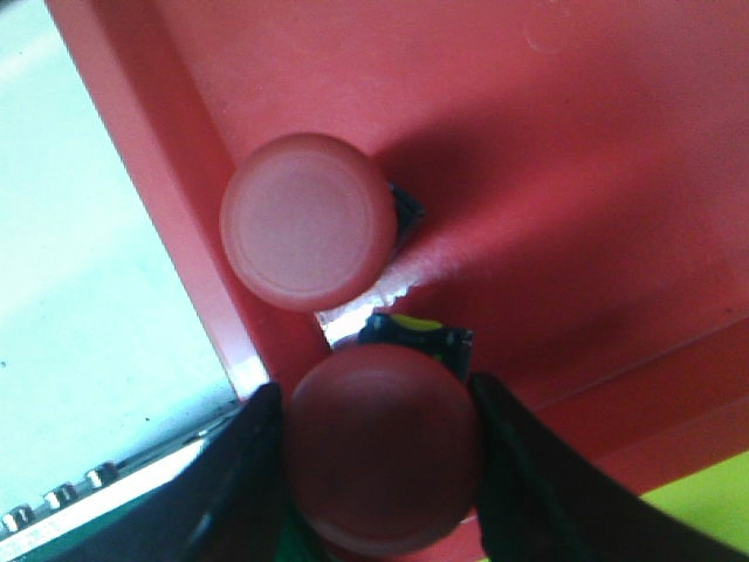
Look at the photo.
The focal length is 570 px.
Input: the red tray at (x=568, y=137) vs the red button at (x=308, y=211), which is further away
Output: The red tray.
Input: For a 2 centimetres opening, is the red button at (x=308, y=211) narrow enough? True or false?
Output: False.
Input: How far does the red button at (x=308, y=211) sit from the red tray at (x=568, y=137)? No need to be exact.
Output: 11 centimetres.
